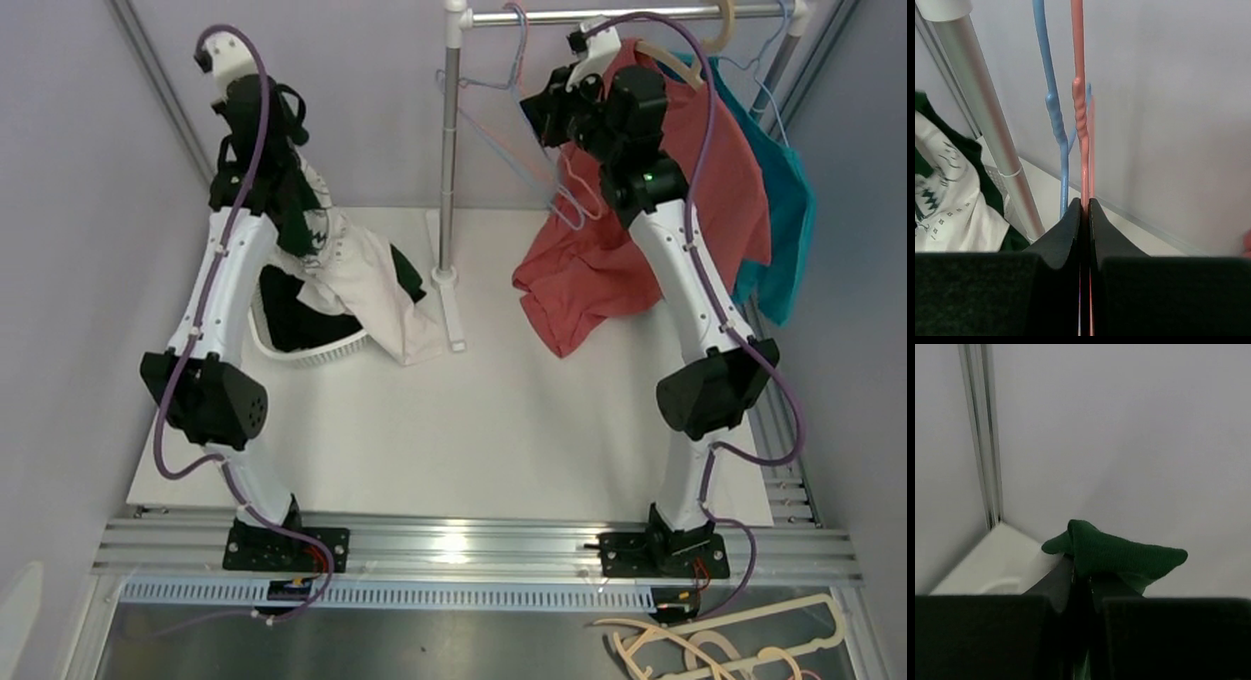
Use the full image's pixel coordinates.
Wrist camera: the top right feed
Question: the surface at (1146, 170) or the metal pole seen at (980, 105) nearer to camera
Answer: metal pole seen at (980, 105)

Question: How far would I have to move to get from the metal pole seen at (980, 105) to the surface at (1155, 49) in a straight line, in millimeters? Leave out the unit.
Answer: 239

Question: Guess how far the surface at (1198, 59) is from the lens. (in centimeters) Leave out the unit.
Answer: 30.8

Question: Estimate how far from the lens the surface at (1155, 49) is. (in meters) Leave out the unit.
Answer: 0.333

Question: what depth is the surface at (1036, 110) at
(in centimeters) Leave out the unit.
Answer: 59.1

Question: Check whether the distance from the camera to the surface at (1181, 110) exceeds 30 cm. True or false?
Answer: true

